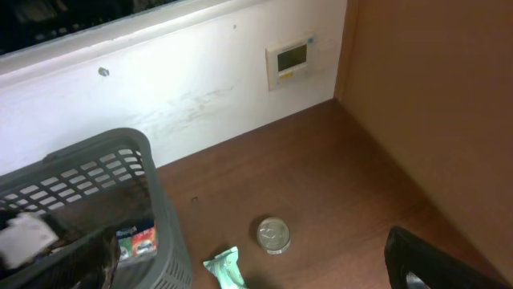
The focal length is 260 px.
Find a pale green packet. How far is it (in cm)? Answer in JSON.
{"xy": [221, 266], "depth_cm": 53.5}
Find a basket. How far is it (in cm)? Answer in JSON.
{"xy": [93, 185], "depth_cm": 53.0}
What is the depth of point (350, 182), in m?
0.671
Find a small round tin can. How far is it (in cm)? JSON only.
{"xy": [273, 234], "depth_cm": 58.2}
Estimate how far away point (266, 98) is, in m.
0.738
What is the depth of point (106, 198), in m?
0.569
